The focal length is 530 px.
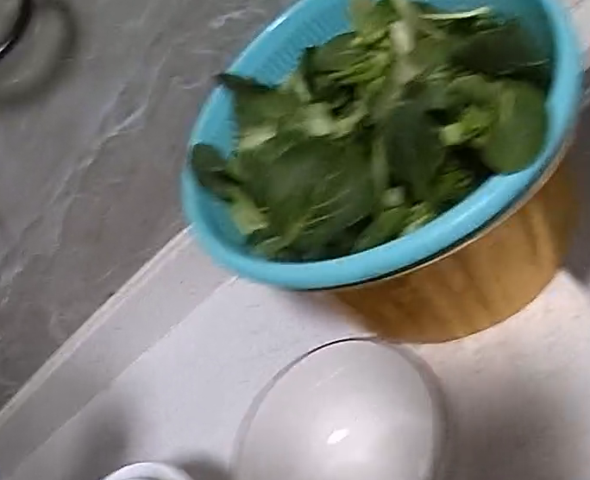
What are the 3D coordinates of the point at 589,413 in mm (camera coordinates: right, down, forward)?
(156, 79, 235)

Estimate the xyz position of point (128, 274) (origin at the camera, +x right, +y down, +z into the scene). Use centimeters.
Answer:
(-15.4, 3.0, 47.6)

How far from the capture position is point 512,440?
9.89 inches

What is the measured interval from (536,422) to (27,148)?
15.90 inches

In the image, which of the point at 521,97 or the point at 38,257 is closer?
the point at 521,97

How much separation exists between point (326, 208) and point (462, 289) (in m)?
0.085

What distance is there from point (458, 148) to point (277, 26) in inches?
8.74

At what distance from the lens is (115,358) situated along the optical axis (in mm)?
496

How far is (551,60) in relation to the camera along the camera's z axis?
0.761 ft

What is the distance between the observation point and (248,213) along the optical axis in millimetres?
324

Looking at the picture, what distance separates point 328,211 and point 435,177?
0.178ft

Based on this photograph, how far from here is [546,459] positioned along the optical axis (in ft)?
0.765

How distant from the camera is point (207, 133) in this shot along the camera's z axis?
0.378m

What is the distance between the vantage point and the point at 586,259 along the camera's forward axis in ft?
1.652

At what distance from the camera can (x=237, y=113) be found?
279mm

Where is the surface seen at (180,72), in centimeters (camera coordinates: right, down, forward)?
(-8.5, -13.6, 40.1)

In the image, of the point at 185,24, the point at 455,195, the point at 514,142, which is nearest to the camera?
the point at 514,142

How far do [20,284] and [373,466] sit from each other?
1.147 feet

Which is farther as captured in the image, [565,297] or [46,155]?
[46,155]

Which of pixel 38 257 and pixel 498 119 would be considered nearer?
pixel 498 119

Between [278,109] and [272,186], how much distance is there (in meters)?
0.043

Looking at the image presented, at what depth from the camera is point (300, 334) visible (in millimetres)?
396

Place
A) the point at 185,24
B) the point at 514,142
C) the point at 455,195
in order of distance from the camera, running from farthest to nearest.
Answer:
the point at 185,24 → the point at 455,195 → the point at 514,142
